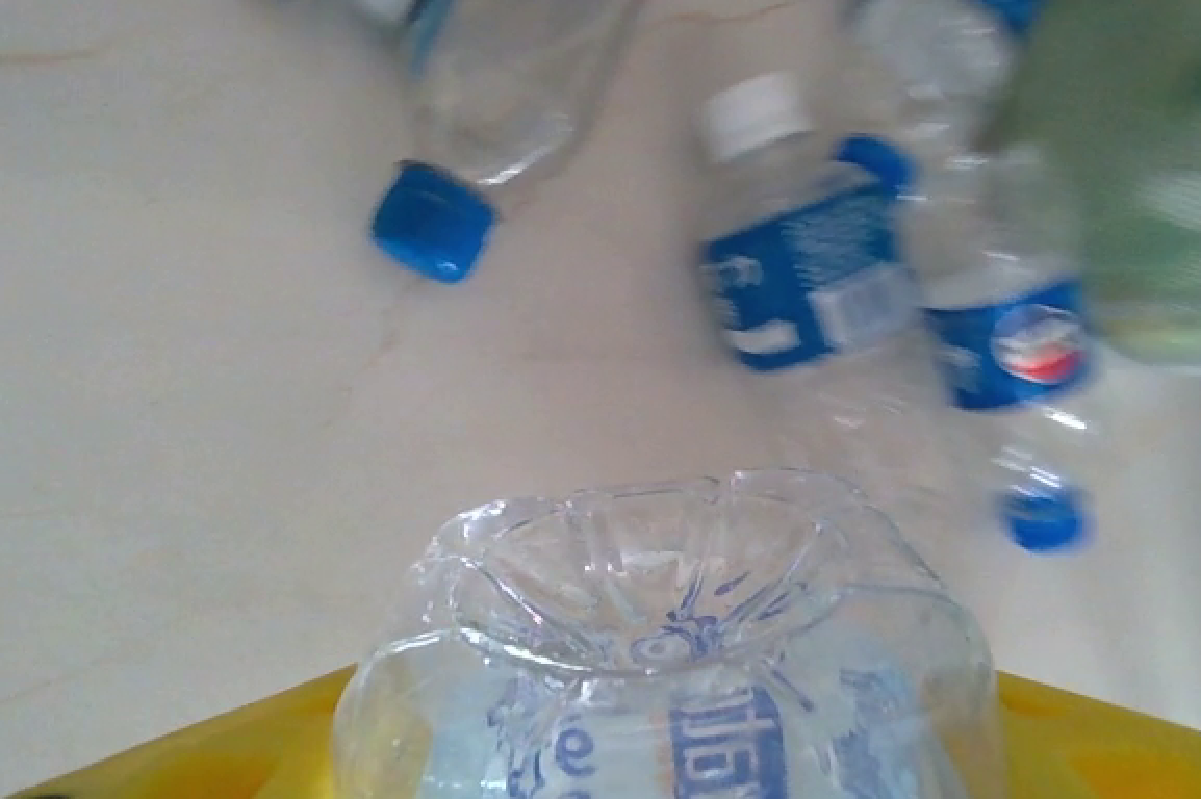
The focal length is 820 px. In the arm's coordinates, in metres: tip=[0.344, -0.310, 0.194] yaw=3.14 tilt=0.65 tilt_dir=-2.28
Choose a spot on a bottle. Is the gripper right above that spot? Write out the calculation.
Bottle: pixel (991, 232)
Spot straight below the gripper: (428, 535)
Gap right in the picture ≈ 0.184 m
Gap up in the picture ≈ 0.099 m
Picture right, in the arm's axes = (cos(yaw), sin(yaw)) = (cos(3.14), sin(3.14)) = (-1.000, 0.002)
Picture up, in the arm's axes = (-sin(yaw), cos(yaw)) = (-0.002, -1.000)
Move = gap right * picture right + gap up * picture up = 0.184 * (-1.000, 0.002) + 0.099 * (-0.002, -1.000) = (-0.184, -0.099) m
New position = tip + move = (0.344, -0.310) + (-0.184, -0.099) = (0.160, -0.409) m
Distance to move = sqrt((-0.184)^2 + (-0.099)^2) = 0.209 m
Lined up (within 0.02 m)? 0.209 >= 0.02, so no
